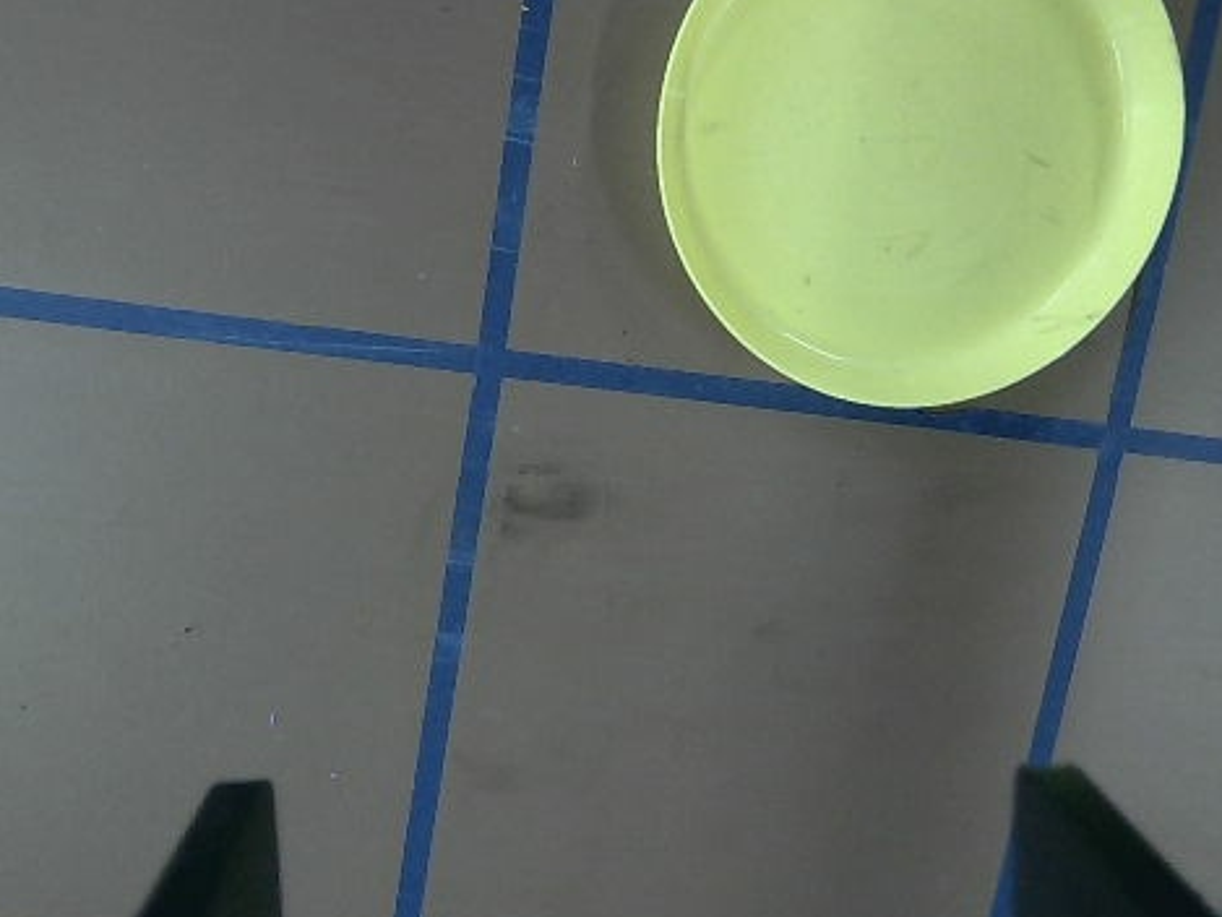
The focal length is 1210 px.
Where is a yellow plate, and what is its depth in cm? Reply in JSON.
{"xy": [918, 136], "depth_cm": 42.0}
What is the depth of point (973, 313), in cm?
43.1
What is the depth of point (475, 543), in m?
0.432
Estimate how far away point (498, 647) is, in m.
0.440
